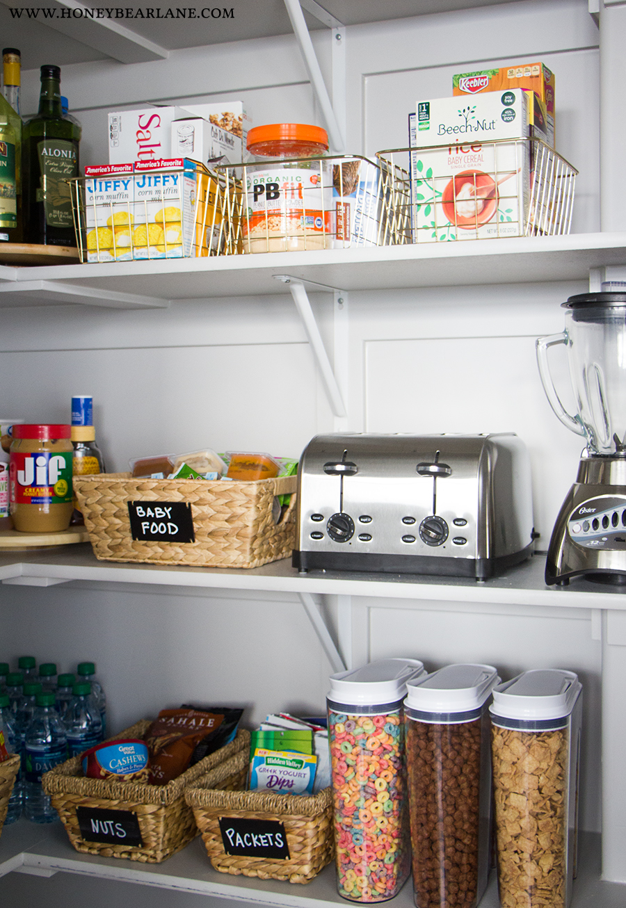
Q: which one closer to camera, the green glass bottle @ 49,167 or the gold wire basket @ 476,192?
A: That would be the gold wire basket.
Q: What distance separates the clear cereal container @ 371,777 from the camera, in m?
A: About 1.8 meters from the camera.
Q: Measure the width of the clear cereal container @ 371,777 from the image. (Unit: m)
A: Close to 0.1 meters.
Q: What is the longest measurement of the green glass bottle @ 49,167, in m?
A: Best guess, 0.3 meters.
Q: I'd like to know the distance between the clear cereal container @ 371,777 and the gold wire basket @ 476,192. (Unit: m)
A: Around 0.8 meters.
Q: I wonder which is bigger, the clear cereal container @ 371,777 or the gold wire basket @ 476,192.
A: The bigger one is the clear cereal container.
